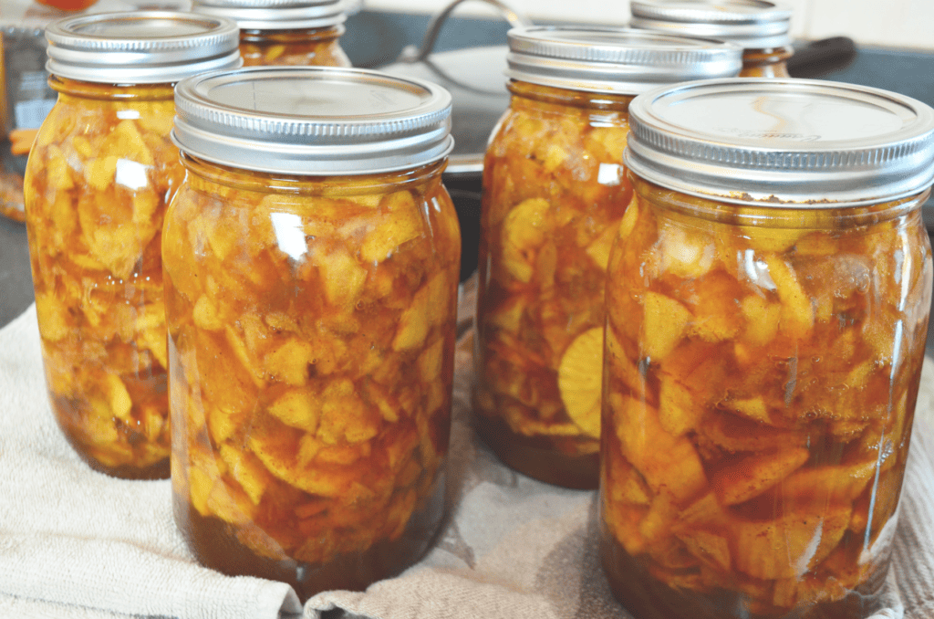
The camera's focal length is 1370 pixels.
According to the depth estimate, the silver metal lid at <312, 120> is 0.435 m from the camera.
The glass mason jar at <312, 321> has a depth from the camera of 0.453 m.
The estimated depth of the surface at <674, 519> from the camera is 0.464 m.
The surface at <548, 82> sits 0.516 m from the camera.
